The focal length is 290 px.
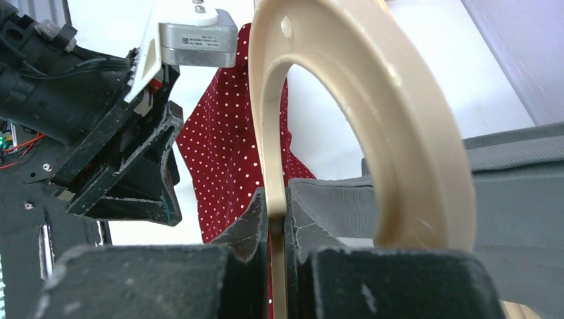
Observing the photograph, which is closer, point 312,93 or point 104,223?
point 104,223

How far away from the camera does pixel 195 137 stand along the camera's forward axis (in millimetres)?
366

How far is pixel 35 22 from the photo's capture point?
6.17 inches

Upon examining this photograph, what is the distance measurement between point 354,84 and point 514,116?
0.58 m

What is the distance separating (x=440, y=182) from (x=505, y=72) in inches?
24.69

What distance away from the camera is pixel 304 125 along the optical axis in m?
0.45

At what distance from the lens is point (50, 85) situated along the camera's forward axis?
6.17 inches

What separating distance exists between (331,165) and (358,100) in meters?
0.37

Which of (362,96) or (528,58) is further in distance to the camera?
(528,58)

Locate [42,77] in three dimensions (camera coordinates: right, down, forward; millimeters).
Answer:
(-128, -45, 153)

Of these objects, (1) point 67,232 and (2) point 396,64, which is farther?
(1) point 67,232

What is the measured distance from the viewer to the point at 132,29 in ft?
1.52

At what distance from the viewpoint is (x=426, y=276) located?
0.03m

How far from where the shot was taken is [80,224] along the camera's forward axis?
0.37m

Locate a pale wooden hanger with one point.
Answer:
(398, 119)

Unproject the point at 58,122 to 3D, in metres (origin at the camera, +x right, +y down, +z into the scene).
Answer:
(-0.129, -0.022, 0.165)

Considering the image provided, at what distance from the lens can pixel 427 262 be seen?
0.108ft

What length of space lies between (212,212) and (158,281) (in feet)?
1.09
